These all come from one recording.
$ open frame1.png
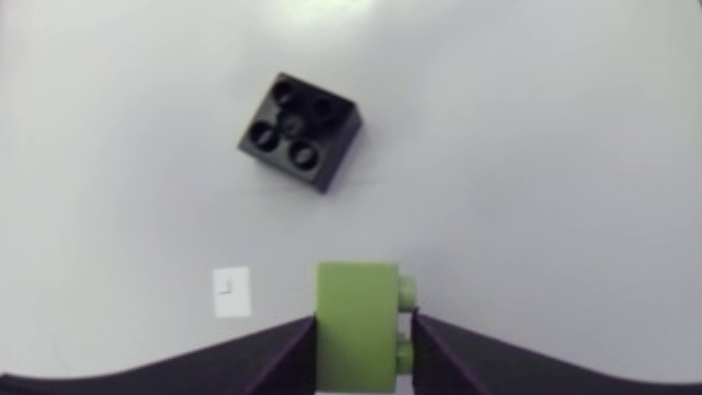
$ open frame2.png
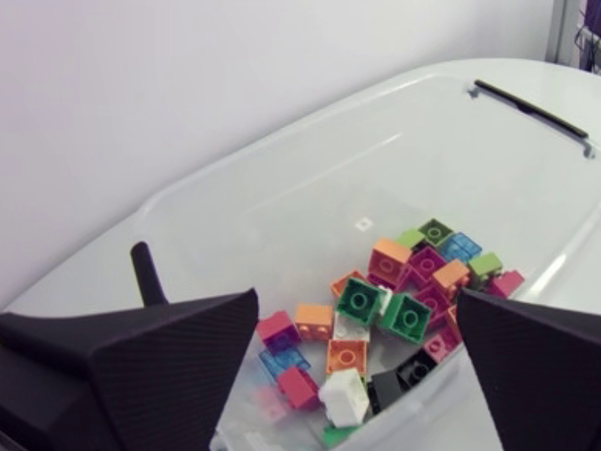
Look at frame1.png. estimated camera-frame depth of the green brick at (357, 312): 104 millimetres
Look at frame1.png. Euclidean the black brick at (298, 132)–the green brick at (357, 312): 72 millimetres
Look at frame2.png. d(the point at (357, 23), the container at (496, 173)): 448 millimetres
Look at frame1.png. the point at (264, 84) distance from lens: 180 millimetres
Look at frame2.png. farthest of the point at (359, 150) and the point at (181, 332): The point at (359, 150)
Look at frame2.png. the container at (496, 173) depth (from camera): 265 millimetres
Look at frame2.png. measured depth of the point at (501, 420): 69 millimetres
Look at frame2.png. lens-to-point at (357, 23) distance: 563 millimetres
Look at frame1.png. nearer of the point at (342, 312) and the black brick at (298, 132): The point at (342, 312)
